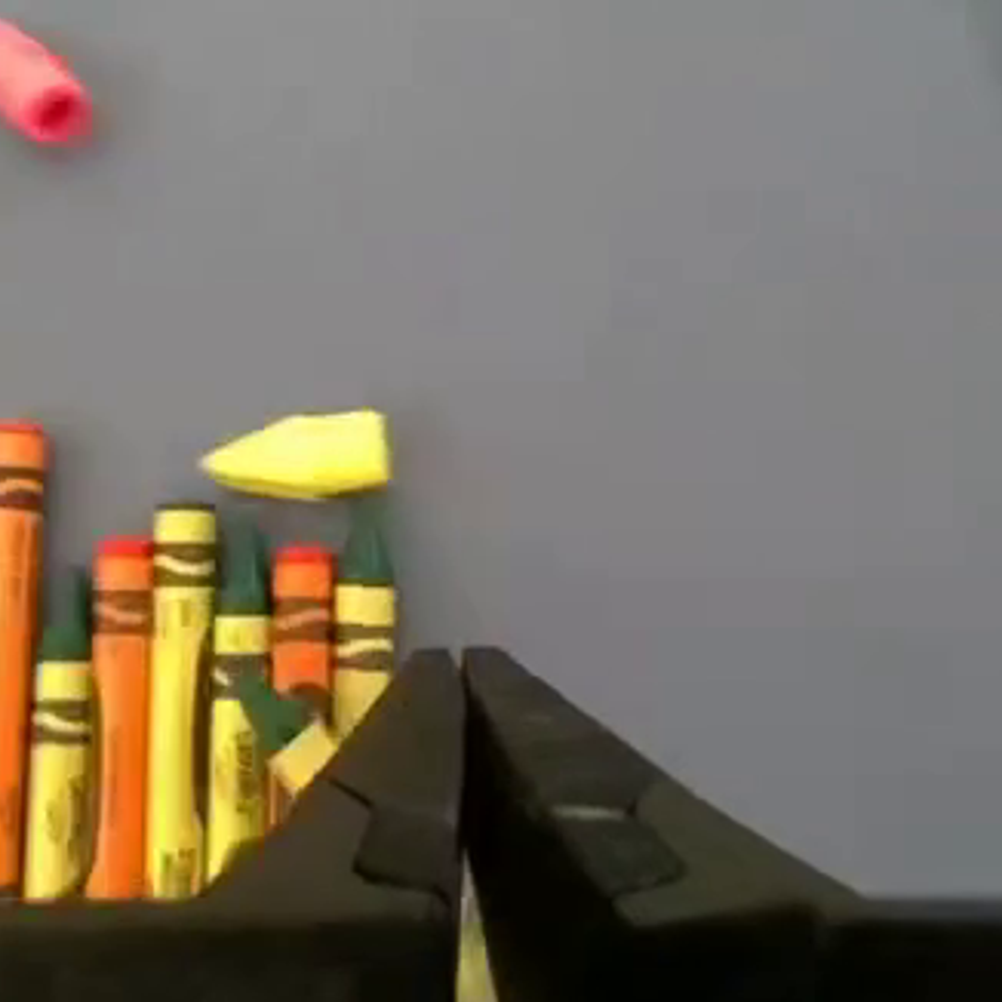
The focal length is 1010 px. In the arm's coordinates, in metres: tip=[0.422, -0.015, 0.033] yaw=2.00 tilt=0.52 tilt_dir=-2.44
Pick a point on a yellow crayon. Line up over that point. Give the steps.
Yellow crayon: pixel (182, 527)
Going straight down, the gripper lands at: (473, 699)
Offset right in the image ≈ -0.042 m
Offset up in the image ≈ 0.025 m
Image right, in the arm's axes = (cos(yaw), sin(yaw)) = (cos(2.00), sin(2.00)) = (-0.416, 0.909)
Image up, in the arm's axes = (-sin(yaw), cos(yaw)) = (-0.909, -0.416)
Move = offset right × image right + offset up × image up = -0.042 × (-0.416, 0.909) + 0.025 × (-0.909, -0.416) = (-0.005, -0.049) m
New position = tip + move = (0.422, -0.015) + (-0.005, -0.049) = (0.417, -0.064) m
Distance to move = √((-0.005)² + (-0.049)²) = 0.049 m
Lined up to begin with (within 0.02 m)? 0.049 ≥ 0.02, so no
